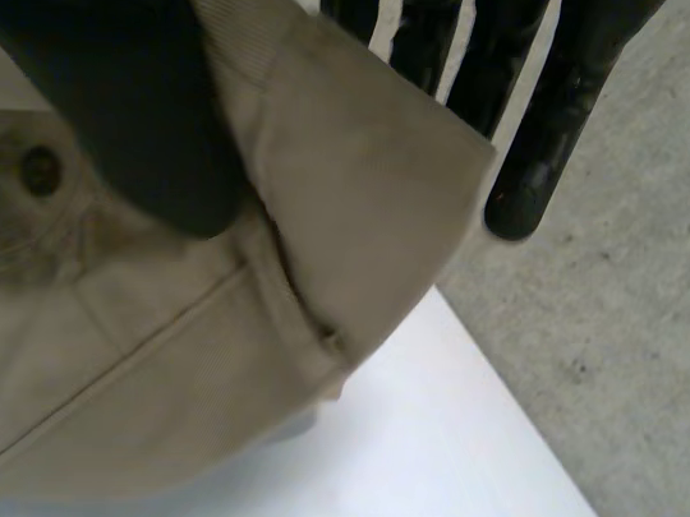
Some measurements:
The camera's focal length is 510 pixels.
Find the distance between the spot at pixel (x=528, y=358) and the camera. Tell me briefly.
Roughly 54.3 cm.
Kindly provide the distance between the spot at pixel (x=564, y=229) and the spot at pixel (x=562, y=208). Tell me briefly.
That's roughly 2.2 cm.
Quick one: depth of the spot at pixel (x=656, y=456)? Tell me briefly.
47.4 cm.
Report the depth value at the spot at pixel (x=571, y=401). Tell me briefly.
About 51.7 cm.
